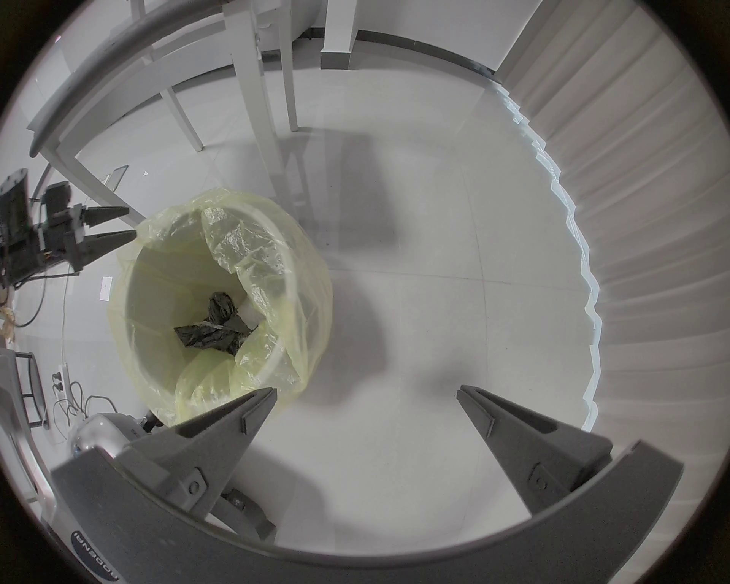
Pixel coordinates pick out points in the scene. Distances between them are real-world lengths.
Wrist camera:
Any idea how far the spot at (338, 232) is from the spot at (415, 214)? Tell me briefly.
Roughly 20.7 centimetres in a straight line.

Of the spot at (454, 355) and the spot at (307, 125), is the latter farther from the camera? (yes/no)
yes

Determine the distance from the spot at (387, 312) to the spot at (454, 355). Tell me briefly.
That's roughly 19.5 centimetres.

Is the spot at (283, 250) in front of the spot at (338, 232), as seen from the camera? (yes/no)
yes

